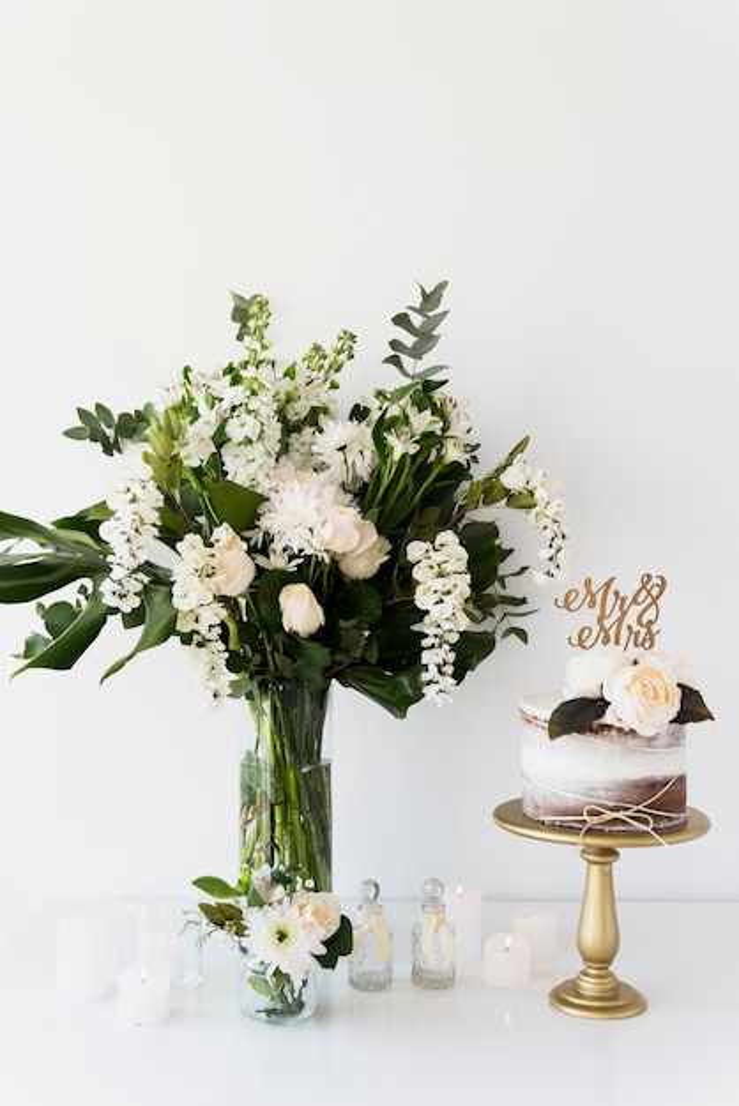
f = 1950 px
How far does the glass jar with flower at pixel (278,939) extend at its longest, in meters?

It measures roughly 0.15 m.

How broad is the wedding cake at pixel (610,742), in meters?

Just about 0.18 m.

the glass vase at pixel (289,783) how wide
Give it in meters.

Around 0.09 m across.

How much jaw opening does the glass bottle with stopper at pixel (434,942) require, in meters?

Maybe 0.04 m.

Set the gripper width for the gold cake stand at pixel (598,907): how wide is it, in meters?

About 0.18 m across.

